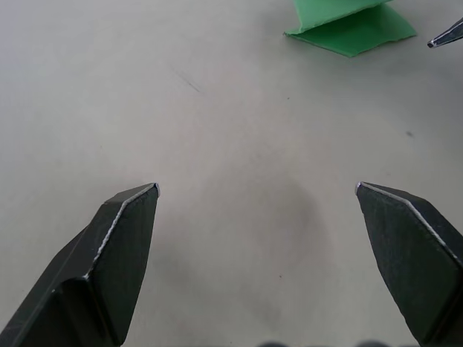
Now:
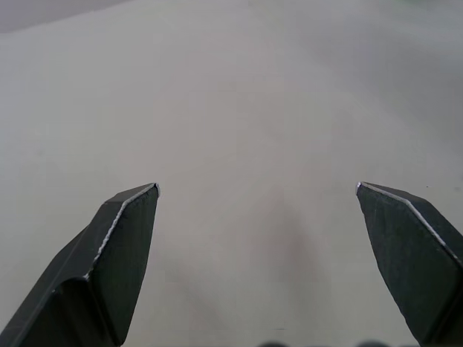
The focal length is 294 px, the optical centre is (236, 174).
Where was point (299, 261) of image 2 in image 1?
[228, 239]
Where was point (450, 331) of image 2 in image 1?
on the gripper
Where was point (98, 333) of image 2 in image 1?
on the gripper
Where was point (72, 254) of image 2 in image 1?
on the gripper
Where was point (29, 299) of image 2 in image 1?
on the gripper
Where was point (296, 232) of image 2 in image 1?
[226, 205]
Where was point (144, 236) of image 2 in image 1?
on the gripper
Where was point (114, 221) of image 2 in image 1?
on the gripper
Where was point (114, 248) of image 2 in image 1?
on the gripper
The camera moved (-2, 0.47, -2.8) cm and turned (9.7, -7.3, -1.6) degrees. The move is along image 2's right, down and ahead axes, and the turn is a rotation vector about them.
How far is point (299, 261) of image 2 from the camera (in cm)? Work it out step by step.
Same point in image 1: (228, 239)
Lens distortion: small
Without the rotation = (228, 239) rotated by (-9.7, 7.3, 1.6) degrees = (264, 295)
Disparity in x = 264 − 299 = -35 px
Pixels from centre = 264 − 236 = 28 px
Depth = (focal length × move right − pixels from centre × move ahead) / disparity = (294 × (-2) − 28 × (-2.8)) / (-35) = (-588 − (-78.4)) / (-35) = -509.6 / (-35) = 14.6 cm
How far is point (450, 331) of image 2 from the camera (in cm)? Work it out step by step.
Same point in image 1: it moves with the camera, so can't triangulate
Depth by eye ≈ 6.1 cm
